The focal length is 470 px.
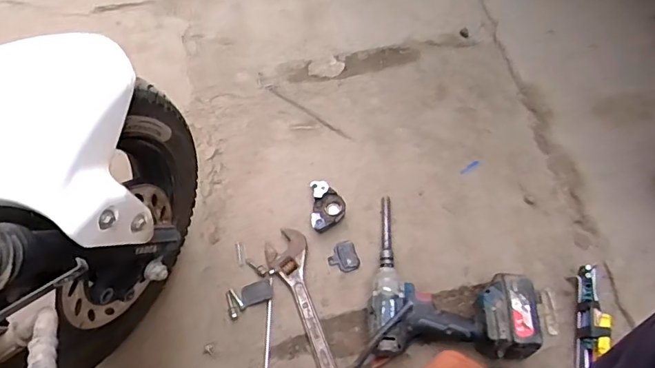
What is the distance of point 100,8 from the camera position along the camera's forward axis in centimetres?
100.8

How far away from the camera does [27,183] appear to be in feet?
1.25

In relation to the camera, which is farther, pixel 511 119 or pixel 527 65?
pixel 527 65

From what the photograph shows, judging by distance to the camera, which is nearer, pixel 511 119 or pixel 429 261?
pixel 429 261

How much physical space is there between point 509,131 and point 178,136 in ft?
1.93

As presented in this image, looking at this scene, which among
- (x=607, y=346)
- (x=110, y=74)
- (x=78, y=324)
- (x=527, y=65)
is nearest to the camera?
(x=110, y=74)

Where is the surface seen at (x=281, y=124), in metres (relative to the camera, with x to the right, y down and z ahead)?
(-0.087, -0.113, 0.897)

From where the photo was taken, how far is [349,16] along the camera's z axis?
1.03 meters

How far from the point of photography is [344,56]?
0.97 meters

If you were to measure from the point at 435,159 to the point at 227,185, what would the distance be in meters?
0.38

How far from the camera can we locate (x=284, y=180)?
2.767 ft

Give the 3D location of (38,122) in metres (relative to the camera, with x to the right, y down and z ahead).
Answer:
(-0.256, -0.055, 0.420)

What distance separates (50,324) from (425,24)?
37.11 inches

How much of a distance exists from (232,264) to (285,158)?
21.2cm

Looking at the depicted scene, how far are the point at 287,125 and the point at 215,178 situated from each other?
16.6cm

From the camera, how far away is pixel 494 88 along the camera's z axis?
3.045 feet

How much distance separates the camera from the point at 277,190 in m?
0.83

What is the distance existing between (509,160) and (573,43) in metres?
0.29

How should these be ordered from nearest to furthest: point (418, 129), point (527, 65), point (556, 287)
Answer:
point (556, 287) → point (418, 129) → point (527, 65)

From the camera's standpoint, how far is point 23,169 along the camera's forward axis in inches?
15.44

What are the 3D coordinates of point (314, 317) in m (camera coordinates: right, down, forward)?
(-0.021, 0.206, 0.733)

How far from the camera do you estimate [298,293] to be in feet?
2.46

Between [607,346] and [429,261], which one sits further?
[429,261]
